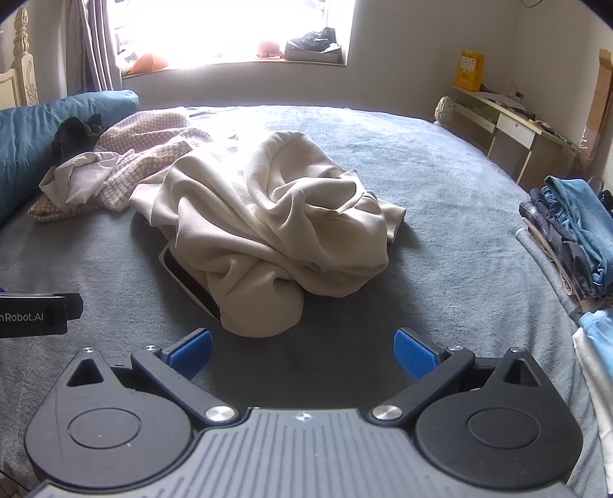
**Question:** Are the camera and the yellow box at <469, 69> separated by more than 300 centimetres?
**Answer:** no

**Question:** Identify the one closer to the camera: the cream garment at <267, 226> or the desk at <509, 122>.
**Answer:** the cream garment

**Question:** Tell me how far into the scene the bed at <440, 184> sits, measured from the camera. [cm] Roughly is fine. Don't use digits.
**Answer:** fifty-seven centimetres

**Question:** Please report the distance between the lens and pixel <333, 272>. [cm] Roughly is fine. Don't use digits.
**Answer:** thirty-one centimetres

**Question:** please estimate depth for pixel <134, 310>
[cm] Roughly is fine. Don't use digits.
**Answer:** thirty centimetres

**Question:** Estimate how far from the lens pixel <514, 262> is. [cm] Roughly is fine. Don't use digits.
**Answer:** forty centimetres

**Question:** How much is the distance from the cream garment at <267, 226> to pixel <444, 132> (cm)? Roughly is fine. Don't use digits.
**Answer:** ninety-seven centimetres

